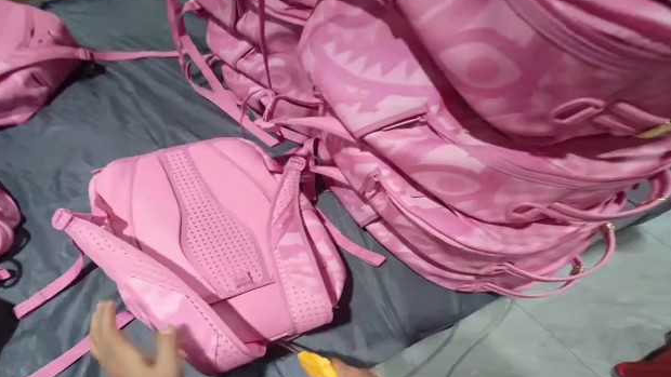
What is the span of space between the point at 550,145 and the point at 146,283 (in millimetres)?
508

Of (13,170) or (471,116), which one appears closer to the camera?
(471,116)

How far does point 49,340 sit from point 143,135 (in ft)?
2.07

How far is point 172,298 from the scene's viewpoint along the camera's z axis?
37.3 centimetres

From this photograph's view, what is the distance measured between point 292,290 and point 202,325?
130 mm

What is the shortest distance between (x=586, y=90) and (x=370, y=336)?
513 millimetres

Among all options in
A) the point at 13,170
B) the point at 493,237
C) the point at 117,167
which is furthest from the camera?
the point at 13,170

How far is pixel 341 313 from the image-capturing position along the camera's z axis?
574mm

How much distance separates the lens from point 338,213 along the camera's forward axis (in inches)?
28.26

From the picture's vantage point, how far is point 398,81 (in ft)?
1.44

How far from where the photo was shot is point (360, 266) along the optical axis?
0.65 m

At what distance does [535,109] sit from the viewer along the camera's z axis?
0.35 m

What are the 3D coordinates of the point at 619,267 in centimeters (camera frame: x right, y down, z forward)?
(132.7, 52.2, 174.8)

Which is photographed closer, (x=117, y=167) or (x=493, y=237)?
(x=493, y=237)

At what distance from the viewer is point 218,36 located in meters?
0.83

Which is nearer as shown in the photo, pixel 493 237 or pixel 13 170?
pixel 493 237

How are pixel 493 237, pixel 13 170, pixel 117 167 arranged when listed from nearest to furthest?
pixel 493 237, pixel 117 167, pixel 13 170

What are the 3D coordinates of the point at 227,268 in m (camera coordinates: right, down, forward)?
(-0.165, 0.161, 0.482)

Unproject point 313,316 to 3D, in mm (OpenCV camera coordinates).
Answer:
(-30, 228, 423)

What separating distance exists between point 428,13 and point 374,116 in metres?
0.13

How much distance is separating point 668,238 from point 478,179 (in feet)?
7.28

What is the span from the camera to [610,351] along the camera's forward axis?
4.687 feet

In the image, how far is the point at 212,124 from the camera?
2.878 ft
